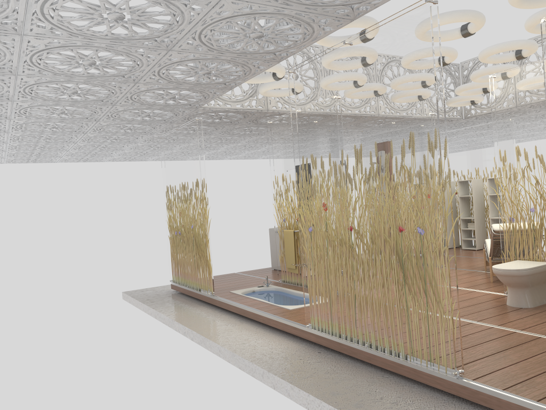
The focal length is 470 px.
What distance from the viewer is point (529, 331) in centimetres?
416

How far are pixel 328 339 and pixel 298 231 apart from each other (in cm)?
266

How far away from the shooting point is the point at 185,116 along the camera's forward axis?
304 inches

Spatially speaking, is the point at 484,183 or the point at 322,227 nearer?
the point at 322,227

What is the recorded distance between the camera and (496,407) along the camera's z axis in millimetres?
2980

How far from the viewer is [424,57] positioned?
327 centimetres

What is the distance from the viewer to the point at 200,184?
693 cm

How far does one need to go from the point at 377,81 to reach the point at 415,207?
3.36 ft

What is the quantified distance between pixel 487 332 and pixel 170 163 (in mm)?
5602

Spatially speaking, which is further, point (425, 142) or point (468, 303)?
point (468, 303)

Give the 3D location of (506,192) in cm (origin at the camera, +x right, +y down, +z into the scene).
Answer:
(271, -15, 549)

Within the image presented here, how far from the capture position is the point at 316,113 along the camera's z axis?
4374mm

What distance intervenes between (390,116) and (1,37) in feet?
10.5

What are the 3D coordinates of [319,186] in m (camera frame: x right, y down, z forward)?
(0.43, -0.17, 4.42)

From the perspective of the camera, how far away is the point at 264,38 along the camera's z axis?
434cm

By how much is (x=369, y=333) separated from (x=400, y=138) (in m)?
1.63

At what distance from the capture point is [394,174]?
11.8 feet

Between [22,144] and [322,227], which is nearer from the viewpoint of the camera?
[322,227]

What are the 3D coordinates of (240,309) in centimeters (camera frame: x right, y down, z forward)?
(-42, 134, 609)

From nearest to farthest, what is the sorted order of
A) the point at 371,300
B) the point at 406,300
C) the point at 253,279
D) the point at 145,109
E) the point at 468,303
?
the point at 406,300, the point at 371,300, the point at 468,303, the point at 145,109, the point at 253,279

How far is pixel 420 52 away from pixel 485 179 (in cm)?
745

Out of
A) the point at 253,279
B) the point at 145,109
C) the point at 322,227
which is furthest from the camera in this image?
the point at 253,279

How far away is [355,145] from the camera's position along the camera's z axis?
394 cm
